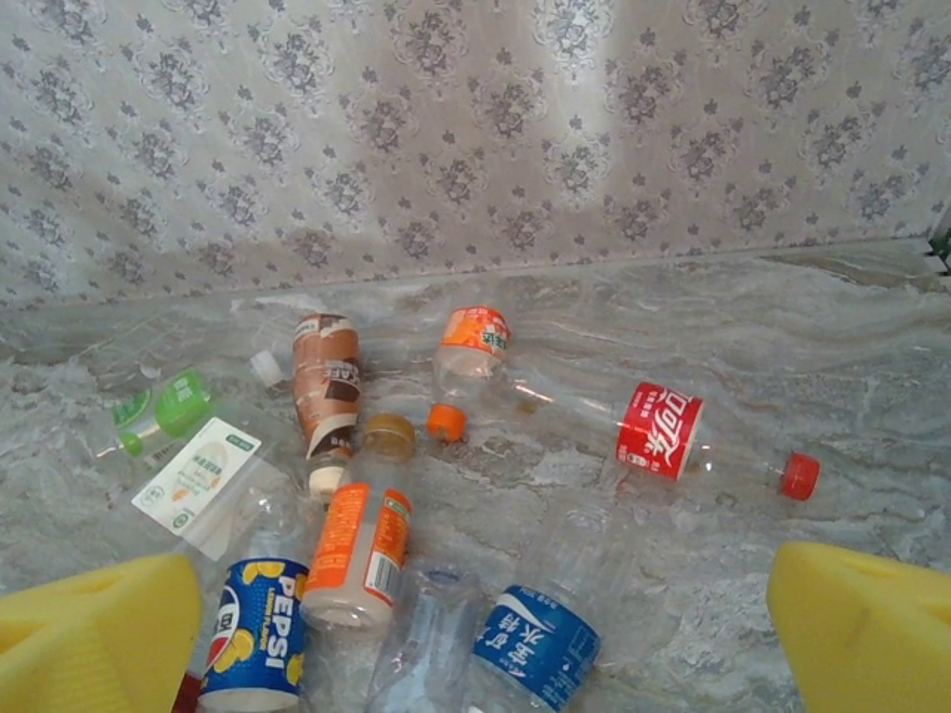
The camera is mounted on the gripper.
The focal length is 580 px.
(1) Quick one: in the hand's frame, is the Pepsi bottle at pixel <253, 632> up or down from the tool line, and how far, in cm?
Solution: down: 22.4 centimeters
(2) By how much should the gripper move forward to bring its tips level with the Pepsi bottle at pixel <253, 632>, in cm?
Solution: about 17.3 centimeters
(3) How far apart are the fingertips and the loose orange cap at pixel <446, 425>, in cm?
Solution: about 37.0 centimeters
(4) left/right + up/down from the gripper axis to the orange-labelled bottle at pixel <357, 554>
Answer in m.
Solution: left: 0.076 meters / down: 0.197 meters
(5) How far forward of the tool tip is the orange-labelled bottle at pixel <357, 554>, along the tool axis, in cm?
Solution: about 20.9 centimeters
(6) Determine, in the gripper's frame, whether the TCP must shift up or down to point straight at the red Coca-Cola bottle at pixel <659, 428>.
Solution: down
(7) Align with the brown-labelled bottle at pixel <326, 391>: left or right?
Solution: left
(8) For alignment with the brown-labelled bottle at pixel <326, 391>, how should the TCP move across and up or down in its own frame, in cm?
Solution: left: 12.4 centimeters / down: 15.6 centimeters
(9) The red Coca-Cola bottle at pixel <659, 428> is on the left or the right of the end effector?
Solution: right
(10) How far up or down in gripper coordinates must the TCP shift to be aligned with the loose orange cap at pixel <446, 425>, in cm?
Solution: down: 17.4 centimeters
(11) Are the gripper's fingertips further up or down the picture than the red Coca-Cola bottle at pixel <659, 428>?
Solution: down
